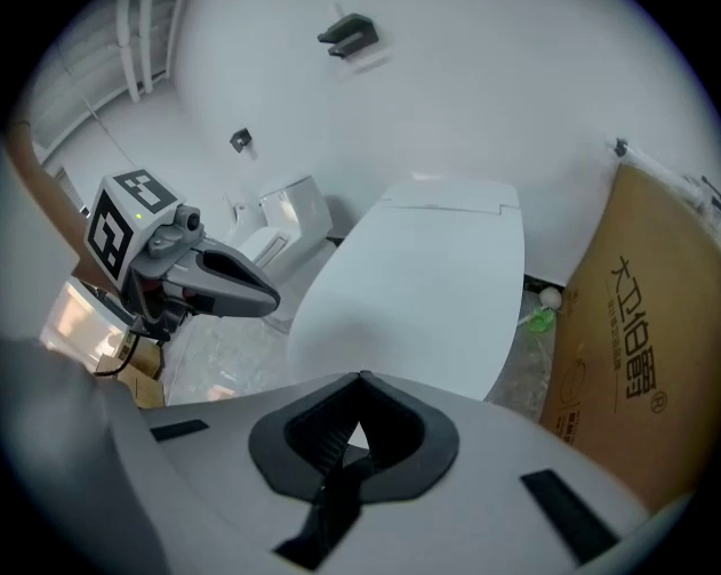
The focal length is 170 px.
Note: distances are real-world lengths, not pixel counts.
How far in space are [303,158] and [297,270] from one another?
0.695 metres

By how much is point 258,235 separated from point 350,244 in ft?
2.277

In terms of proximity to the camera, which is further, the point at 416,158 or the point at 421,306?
the point at 416,158

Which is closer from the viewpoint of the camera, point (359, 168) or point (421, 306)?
point (421, 306)

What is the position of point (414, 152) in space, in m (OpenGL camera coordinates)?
(0.210, 0.533, -0.560)

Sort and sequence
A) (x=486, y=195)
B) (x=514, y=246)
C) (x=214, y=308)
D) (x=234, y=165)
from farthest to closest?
(x=234, y=165), (x=486, y=195), (x=514, y=246), (x=214, y=308)

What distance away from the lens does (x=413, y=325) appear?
239 mm

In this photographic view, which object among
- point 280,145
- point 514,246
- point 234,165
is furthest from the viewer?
point 234,165

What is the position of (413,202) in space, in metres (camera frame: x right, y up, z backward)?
(0.146, 0.236, -0.439)

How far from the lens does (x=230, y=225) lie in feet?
4.537

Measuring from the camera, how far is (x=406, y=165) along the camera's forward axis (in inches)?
24.58

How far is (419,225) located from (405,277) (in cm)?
15.6

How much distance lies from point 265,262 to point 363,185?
0.622 metres

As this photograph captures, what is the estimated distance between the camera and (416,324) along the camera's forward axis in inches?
9.39

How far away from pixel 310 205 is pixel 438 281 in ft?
2.493

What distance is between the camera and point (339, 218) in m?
1.133

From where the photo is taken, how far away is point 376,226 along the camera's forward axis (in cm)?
42.3

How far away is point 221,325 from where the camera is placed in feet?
4.067

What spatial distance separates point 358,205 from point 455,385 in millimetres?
989

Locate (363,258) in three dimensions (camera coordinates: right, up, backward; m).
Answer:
(0.007, 0.062, -0.364)

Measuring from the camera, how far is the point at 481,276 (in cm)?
24.1

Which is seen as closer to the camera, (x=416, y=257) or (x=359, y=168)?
(x=416, y=257)

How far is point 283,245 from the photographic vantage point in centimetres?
78.3
